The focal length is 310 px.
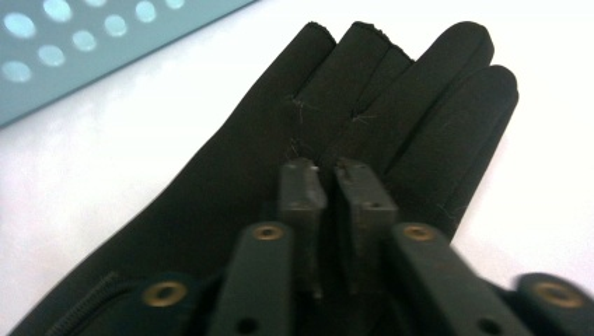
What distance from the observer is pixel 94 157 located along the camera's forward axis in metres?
0.135

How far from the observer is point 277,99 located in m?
0.122

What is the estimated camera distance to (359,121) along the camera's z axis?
0.372 ft

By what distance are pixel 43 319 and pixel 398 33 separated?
0.586ft

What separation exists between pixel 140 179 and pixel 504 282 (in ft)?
0.468

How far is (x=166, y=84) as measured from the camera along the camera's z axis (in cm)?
15.0

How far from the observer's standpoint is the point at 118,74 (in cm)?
15.5

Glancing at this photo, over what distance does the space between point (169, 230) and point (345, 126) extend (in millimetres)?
70

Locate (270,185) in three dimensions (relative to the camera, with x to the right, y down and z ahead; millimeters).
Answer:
(-9, 6, 104)

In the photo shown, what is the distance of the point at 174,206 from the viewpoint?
0.100 m

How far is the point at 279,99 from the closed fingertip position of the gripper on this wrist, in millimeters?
38

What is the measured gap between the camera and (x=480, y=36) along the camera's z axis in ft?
0.432

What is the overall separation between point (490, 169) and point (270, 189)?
0.079m

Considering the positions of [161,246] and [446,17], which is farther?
[446,17]

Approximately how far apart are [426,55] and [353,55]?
0.030 metres

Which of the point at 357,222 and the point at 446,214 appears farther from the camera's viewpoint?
the point at 446,214

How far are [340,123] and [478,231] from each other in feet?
0.206

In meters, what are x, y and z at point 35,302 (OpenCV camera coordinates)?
(-0.095, 0.049, 0.110)

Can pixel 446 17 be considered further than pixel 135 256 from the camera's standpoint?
Yes

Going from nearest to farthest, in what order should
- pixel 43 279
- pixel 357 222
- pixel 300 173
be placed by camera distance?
pixel 357 222
pixel 300 173
pixel 43 279

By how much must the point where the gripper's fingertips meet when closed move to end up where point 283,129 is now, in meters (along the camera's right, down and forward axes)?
(-0.014, -0.021, 0.003)

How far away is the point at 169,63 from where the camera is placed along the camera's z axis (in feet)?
0.512

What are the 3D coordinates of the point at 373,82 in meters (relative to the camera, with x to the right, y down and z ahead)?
(0.031, -0.035, 0.124)

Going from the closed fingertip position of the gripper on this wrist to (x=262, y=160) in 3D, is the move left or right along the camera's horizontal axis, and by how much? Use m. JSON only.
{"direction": "left", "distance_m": 0.021}

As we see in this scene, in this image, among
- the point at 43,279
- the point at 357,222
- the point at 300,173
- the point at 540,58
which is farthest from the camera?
the point at 540,58

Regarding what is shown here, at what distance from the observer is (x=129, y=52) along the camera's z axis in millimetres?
152

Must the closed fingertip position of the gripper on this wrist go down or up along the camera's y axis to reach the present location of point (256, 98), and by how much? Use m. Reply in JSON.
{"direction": "up", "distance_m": 0.034}
